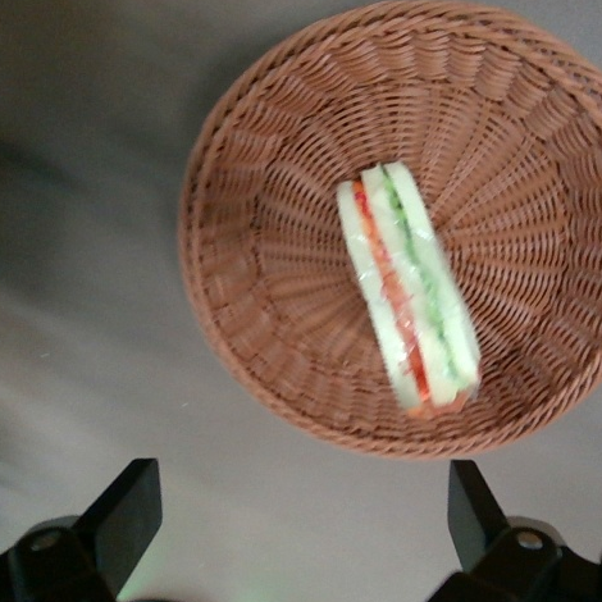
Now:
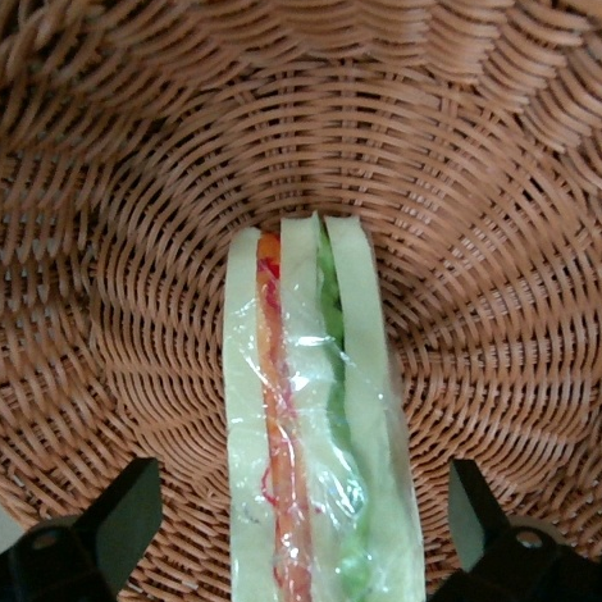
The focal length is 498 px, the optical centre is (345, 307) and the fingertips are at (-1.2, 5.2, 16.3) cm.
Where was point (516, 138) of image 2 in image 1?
[476, 100]
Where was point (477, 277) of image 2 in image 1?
[472, 179]
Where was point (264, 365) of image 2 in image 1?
[369, 240]
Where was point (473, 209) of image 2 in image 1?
[461, 143]
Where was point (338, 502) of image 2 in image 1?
[420, 287]
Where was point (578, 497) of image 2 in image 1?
[569, 303]
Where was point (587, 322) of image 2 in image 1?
[543, 191]
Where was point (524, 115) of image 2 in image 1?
[475, 87]
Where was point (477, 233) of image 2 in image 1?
[466, 155]
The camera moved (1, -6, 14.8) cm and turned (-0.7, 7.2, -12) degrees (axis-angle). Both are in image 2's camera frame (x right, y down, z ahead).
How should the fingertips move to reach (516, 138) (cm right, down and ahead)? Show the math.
Match in image 1: (476, 100)
Lens distortion: small
Without the rotation = (476, 100) rotated by (0.7, -7.2, 12) degrees = (451, 124)
Shift in x = 451 - 516 = -65 px
Pixels from centre = 451 - 345 = 106 px
Depth = (focal length * move right - pixels from centre * move ahead) / shift = (498 * 1 - 106 * 14.8) / (-65) = (498 - 1568.8) / (-65) = -1070.8 / (-65) = 16.5 cm
Right of the camera = (x - centre x) * depth / focal length = (516 - 345) * 16.5 / 498 = 5.7 cm
Down from the camera = (y - centre y) * depth / focal length = (138 - 307) * 16.5 / 498 = -5.6 cm
Offset = (right, down, depth) - fingertips = (5.7, -5.6, 16.5) - (-1.2, 5.2, 16.3) = (6.9, -10.8, 0.2) cm
Is that point where the fingertips would close? no
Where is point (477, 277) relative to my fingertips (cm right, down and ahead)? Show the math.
Match in image 1: (472, 179)
Lens distortion: small
Without the rotation = (472, 179) rotated by (0.7, -7.2, 12) degrees = (431, 198)
Shift in y = 198 - 277 = -79 px
Pixels from centre = 198 - 307 = -109 px
Depth = (focal length * move down - pixels from centre * move ahead) / shift = (498 * (-6) - (-109) * 14.8) / (-79) = (-2988 - (-1613.2)) / (-79) = -1374.8 / (-79) = 17.4 cm
Right of the camera = (x - centre x) * depth / focal length = (477 - 345) * 17.4 / 498 = 4.6 cm
Down from the camera = (y - centre y) * depth / focal length = (277 - 307) * 17.4 / 498 = -1.0 cm
Offset = (right, down, depth) - fingertips = (4.6, -1.0, 17.4) - (-1.2, 5.2, 16.3) = (5.8, -6.2, 1.1) cm
Is that point where the fingertips would close? no
